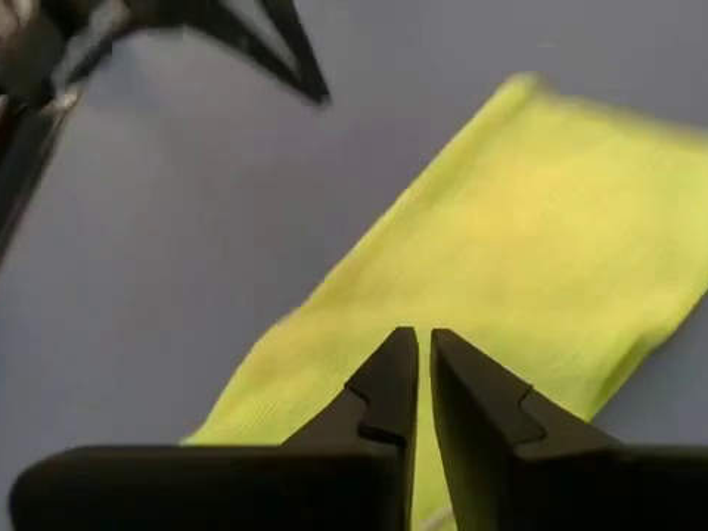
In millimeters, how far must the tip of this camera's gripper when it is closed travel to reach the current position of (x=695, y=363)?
142

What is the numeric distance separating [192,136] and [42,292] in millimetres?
170

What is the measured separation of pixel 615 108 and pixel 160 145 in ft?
1.166

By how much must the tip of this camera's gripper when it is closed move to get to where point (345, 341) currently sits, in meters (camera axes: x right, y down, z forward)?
(-0.019, 0.020, 0.136)

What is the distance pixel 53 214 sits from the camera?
430mm

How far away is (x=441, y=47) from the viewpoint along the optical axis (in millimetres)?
337

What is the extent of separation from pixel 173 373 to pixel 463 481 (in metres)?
0.244

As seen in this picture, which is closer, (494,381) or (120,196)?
(494,381)

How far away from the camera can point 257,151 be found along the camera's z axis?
1.176 feet

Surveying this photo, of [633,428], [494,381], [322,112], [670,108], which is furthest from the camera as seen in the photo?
[322,112]

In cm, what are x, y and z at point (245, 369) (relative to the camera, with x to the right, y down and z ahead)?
(-5.8, 5.6, 25.9)

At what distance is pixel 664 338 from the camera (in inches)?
7.41

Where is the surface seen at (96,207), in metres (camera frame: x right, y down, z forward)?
(-0.217, -0.049, 0.409)

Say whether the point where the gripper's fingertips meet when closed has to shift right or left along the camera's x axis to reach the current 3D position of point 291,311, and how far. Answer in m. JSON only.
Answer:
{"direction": "left", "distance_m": 0.050}

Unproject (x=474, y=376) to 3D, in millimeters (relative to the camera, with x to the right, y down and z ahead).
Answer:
(20, 18, 78)

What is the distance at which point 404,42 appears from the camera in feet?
1.176

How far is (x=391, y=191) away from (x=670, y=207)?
0.469 ft

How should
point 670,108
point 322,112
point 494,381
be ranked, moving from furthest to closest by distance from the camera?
point 322,112
point 670,108
point 494,381

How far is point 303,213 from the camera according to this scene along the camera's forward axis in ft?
0.997

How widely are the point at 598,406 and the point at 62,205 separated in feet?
1.467

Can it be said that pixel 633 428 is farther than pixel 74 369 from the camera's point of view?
No

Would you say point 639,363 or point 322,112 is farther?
point 322,112

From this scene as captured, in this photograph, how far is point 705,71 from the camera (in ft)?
0.811

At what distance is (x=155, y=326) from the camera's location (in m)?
0.309

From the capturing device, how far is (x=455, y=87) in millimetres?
309

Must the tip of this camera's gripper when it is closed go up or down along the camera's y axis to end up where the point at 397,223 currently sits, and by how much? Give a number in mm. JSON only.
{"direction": "up", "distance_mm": 42}

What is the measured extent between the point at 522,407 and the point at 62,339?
35.5 centimetres
